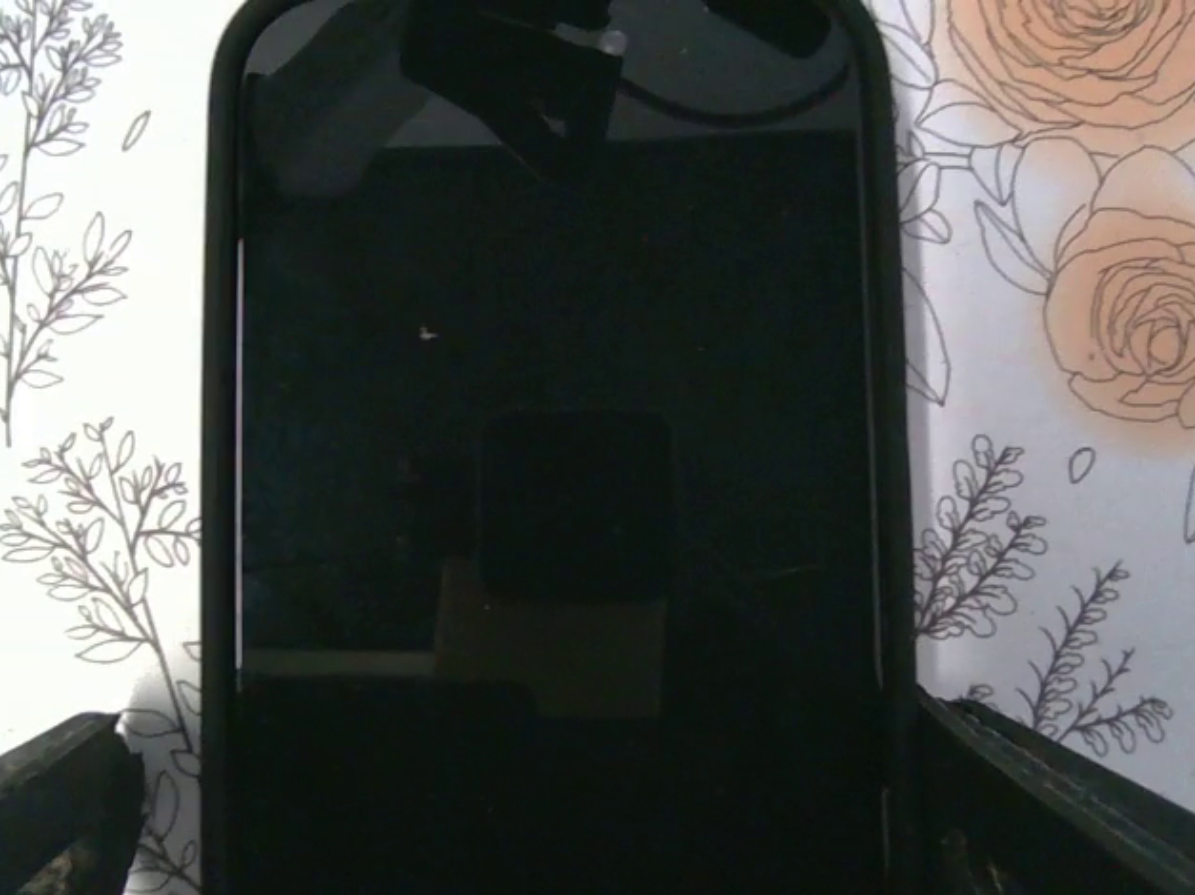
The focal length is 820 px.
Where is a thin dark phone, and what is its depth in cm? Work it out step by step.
Position in the image: (563, 713)
Edge pixels: (204, 458), (903, 454)
Size in pixels = √((903 − 204)² + (458 − 454)²) = 699 px
True size ≈ 8.4 cm
Distance = focal length × true size / size in pixels = 820 × 8.4 / 699 = 9.9 cm
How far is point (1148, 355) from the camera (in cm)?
10.0
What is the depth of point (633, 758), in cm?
9.4
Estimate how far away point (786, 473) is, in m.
0.096
